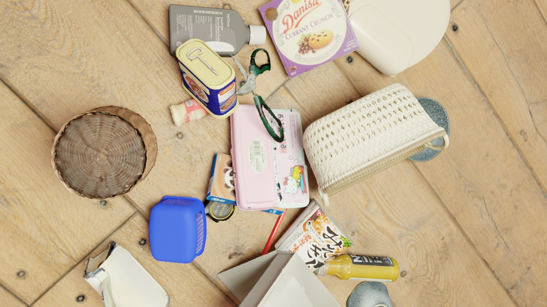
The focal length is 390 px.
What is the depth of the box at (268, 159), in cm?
74.2
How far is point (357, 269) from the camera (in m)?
0.819
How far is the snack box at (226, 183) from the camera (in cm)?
75.3
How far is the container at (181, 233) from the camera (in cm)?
71.0
